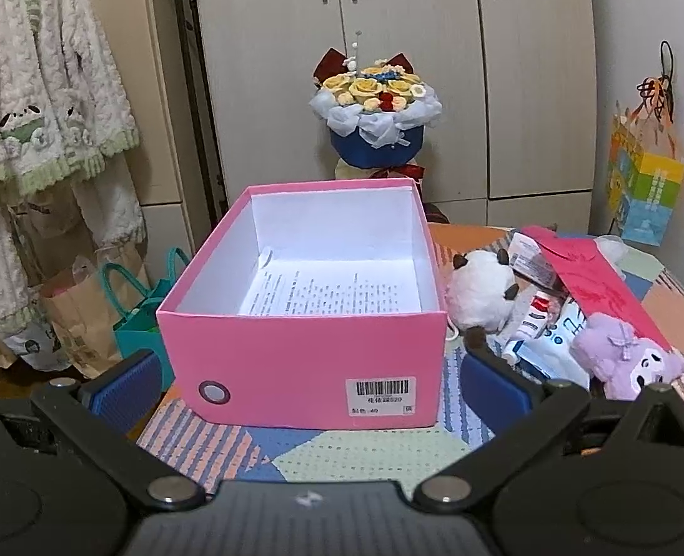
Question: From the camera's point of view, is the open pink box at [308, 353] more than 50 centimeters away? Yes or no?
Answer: no

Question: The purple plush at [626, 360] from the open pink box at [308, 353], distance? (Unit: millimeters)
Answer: 256 millimeters

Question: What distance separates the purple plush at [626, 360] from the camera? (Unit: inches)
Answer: 12.8 inches

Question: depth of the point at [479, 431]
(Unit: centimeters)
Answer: 34.3 centimeters

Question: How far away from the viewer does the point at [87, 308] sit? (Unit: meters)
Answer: 1.082 meters

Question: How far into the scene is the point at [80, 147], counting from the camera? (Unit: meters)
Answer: 0.998 meters

